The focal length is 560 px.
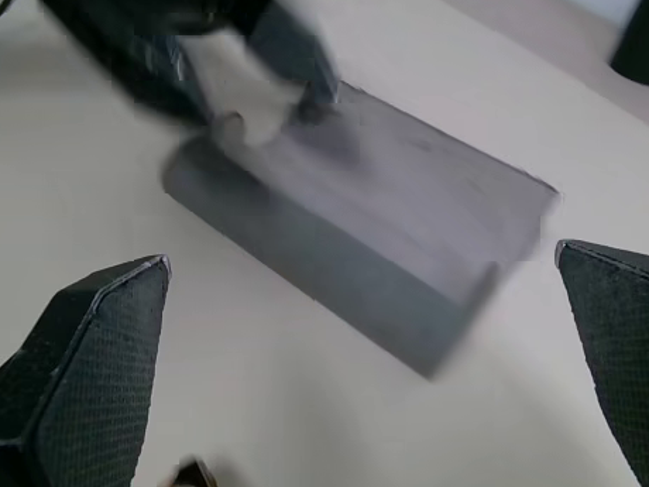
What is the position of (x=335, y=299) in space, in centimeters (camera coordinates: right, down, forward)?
(0.4, 2.4, 23.3)

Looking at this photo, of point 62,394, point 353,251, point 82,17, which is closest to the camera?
point 62,394

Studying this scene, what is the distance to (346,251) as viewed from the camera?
8.93 inches

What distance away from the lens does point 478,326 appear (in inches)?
9.46

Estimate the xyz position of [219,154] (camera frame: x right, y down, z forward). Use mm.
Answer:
(-46, -39, 242)

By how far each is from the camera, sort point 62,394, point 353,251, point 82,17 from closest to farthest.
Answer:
point 62,394 → point 82,17 → point 353,251

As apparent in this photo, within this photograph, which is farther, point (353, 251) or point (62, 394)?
point (353, 251)

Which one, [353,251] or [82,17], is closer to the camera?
[82,17]

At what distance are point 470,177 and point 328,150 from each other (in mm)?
75

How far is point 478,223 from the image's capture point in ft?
0.89

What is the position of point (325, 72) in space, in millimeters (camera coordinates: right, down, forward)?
(0, -81, 264)

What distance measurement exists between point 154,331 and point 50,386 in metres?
0.03

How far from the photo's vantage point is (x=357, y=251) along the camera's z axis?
0.22m

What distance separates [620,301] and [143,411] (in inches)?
2.94

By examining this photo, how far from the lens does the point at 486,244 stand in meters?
0.27

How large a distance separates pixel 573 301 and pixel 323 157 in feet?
0.69

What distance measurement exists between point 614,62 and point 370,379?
1.517 feet

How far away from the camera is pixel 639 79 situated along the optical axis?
1.689ft

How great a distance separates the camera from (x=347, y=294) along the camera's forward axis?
229 millimetres

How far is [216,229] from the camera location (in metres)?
0.26

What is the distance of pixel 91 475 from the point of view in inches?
2.62

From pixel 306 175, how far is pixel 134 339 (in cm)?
21.6
